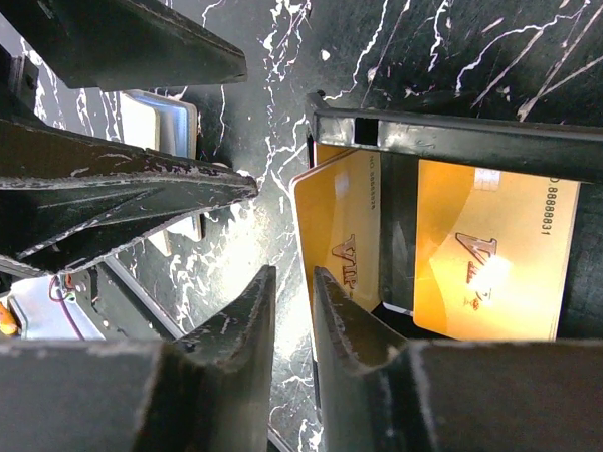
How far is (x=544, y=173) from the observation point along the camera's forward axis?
8.0 centimetres

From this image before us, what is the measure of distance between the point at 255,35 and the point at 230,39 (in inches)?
0.78

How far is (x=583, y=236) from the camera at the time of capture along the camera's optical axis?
14.5 centimetres

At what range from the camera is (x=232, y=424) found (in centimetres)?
6.5

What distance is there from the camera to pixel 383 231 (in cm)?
18.5

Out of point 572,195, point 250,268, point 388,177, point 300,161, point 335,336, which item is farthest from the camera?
point 250,268

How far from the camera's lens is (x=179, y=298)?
0.363 metres

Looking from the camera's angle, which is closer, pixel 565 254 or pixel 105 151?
pixel 105 151

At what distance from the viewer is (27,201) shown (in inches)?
4.79

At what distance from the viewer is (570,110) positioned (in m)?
0.137

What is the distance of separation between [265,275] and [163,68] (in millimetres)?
93

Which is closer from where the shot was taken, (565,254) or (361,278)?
(565,254)

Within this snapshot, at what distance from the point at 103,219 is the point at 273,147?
114 mm

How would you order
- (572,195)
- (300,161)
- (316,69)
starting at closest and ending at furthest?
1. (572,195)
2. (316,69)
3. (300,161)

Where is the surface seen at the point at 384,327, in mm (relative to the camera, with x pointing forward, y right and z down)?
(88, 19, 23)

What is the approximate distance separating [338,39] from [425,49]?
43mm

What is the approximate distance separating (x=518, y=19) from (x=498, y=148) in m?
0.086

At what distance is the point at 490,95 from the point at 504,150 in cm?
8.2

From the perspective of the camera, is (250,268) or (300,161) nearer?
(300,161)

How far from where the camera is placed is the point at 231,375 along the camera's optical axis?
64mm

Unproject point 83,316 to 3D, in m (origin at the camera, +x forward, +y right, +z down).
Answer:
(0.541, -0.302, 0.126)

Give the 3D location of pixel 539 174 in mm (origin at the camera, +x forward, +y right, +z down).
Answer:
(81, 49, -11)

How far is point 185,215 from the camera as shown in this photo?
15.0cm
